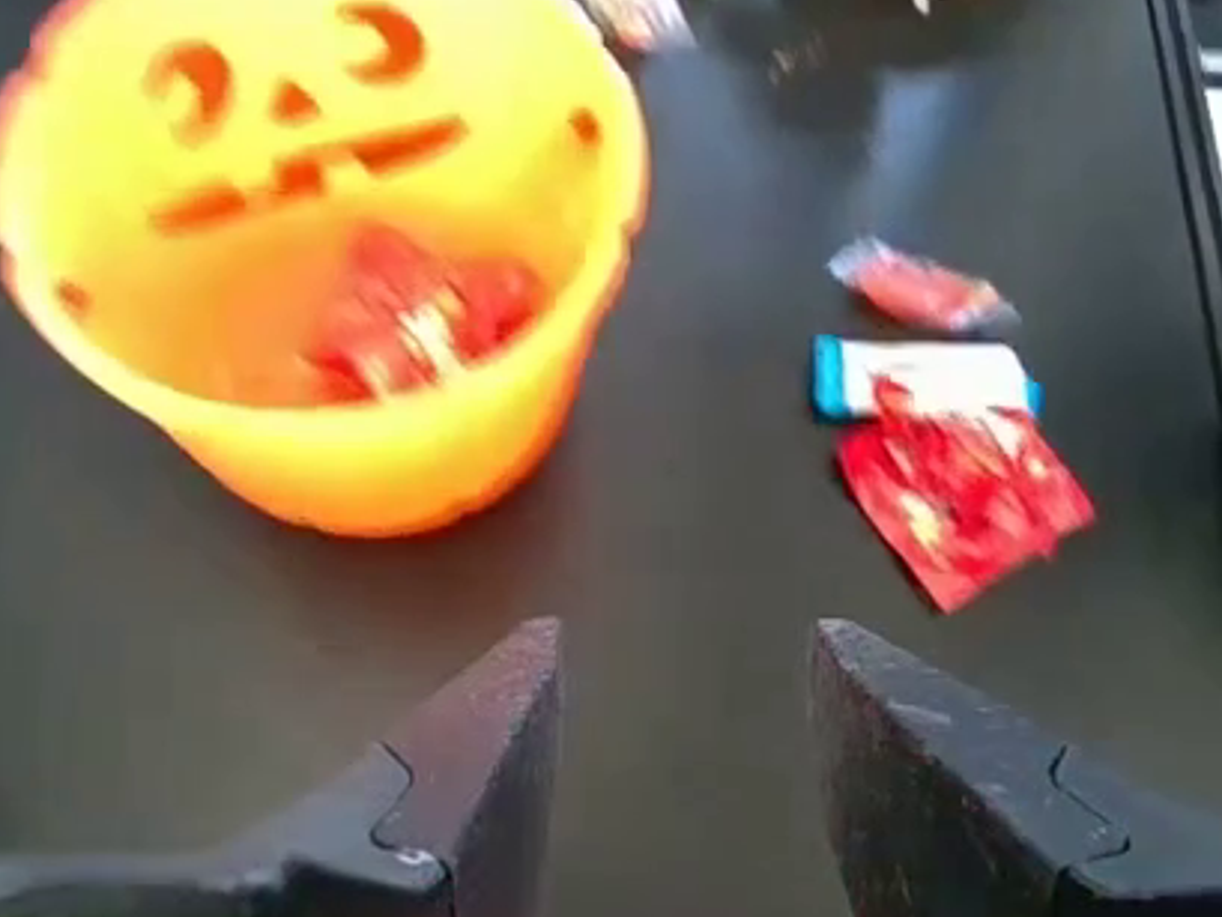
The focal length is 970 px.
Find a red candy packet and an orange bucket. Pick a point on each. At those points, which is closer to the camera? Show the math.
Red candy packet: pixel (945, 300), depth ~ 41.3 cm
Orange bucket: pixel (261, 100), depth ~ 33.8 cm
Comparison: 33.8 < 41.3
Answer: orange bucket
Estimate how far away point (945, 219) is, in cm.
43.9
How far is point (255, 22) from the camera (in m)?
0.312
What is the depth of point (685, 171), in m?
0.439
